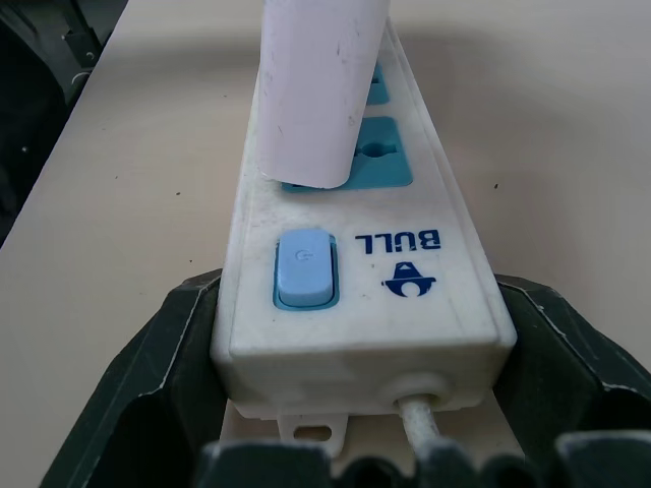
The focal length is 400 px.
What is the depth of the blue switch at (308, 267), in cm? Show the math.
Actual size ≈ 1.1 cm
Endpoints: (277, 267), (332, 267)
Size in pixels = 332 - 277 = 55 px
Depth = focal length × actual size / size in pixels = 400 × 1.1 / 55 = 8.0 cm
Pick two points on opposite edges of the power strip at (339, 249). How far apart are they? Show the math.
Actual size ≈ 5.7 cm
Endpoints: (220, 297), (462, 201)
Size in pixels = √((462 - 220)² + (297 - 201)²) = 260 px
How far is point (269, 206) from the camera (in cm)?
9.4
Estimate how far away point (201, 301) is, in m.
0.075
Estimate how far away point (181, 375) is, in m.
0.061
